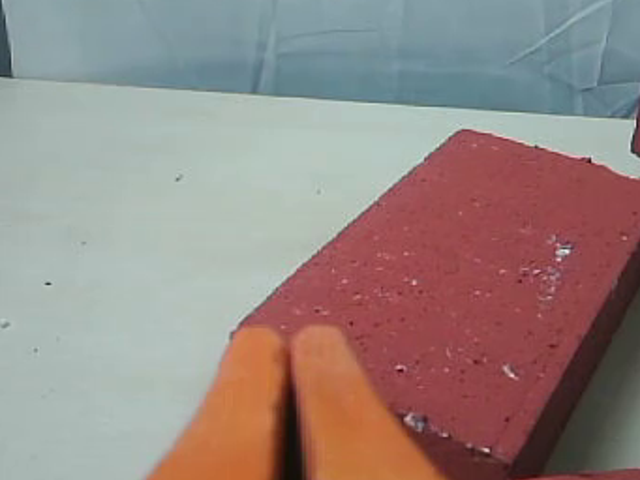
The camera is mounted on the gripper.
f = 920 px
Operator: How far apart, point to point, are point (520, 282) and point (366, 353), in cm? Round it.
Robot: 9
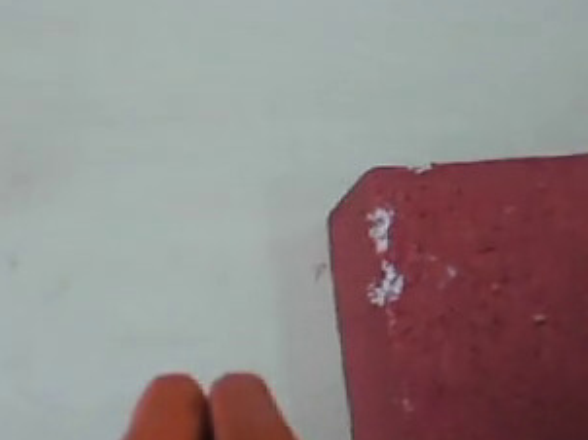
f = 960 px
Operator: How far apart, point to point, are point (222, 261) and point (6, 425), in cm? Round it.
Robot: 8
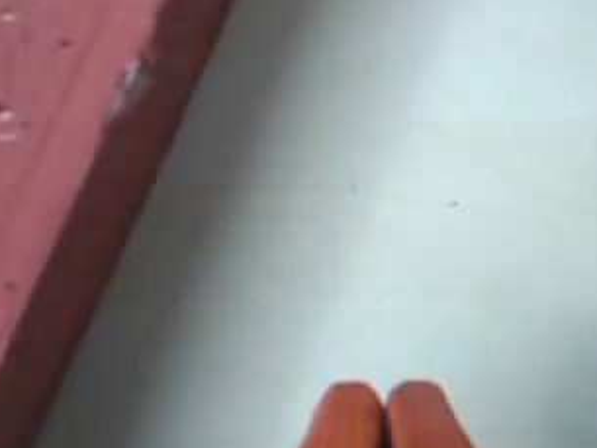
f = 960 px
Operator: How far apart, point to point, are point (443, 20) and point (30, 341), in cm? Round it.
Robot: 9
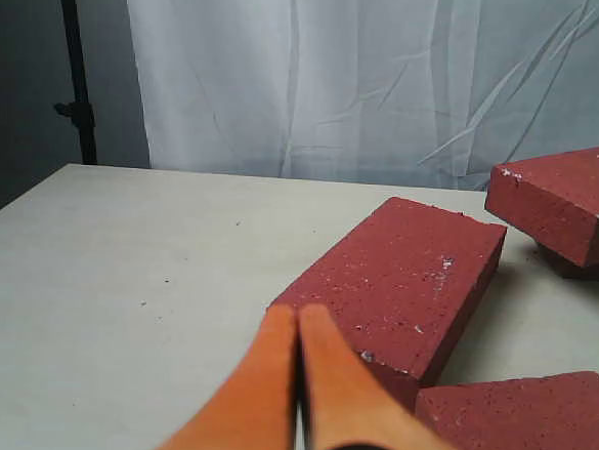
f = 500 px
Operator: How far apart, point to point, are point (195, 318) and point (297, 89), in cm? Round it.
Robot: 40
